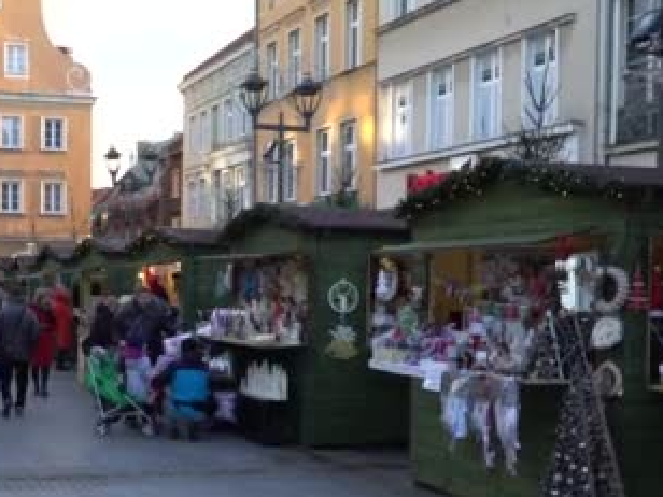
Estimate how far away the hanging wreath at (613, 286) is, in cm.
800.0
